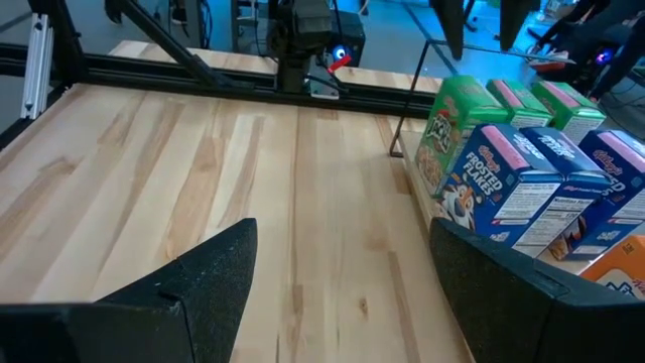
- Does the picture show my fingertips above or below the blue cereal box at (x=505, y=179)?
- below
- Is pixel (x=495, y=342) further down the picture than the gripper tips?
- yes
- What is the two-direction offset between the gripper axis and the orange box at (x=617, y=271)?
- 7.6 inches right; 3.2 inches down
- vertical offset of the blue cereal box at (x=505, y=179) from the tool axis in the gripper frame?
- 1.4 inches down
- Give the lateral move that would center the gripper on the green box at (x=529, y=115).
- 7.8 inches right
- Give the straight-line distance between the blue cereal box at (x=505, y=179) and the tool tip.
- roughly 7.9 inches
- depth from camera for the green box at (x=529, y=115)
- roughly 12.9 inches
